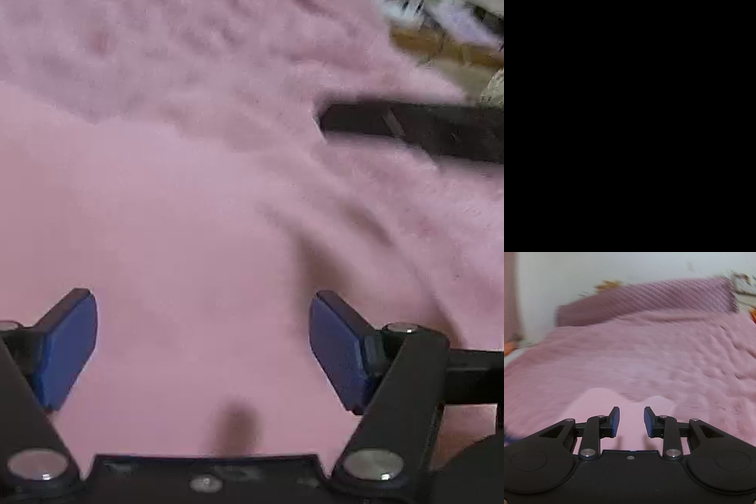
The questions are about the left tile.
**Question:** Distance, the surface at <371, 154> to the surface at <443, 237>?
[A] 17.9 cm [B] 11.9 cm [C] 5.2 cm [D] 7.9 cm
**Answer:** B

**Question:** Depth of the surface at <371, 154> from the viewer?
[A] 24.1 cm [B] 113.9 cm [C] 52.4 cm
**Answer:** C

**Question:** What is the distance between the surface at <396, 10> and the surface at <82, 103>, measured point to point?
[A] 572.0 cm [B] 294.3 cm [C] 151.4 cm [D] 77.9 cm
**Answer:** D

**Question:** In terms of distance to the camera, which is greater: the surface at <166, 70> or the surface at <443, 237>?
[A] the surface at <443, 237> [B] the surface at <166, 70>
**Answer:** B

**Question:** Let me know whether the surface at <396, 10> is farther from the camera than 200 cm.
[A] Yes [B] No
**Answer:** B

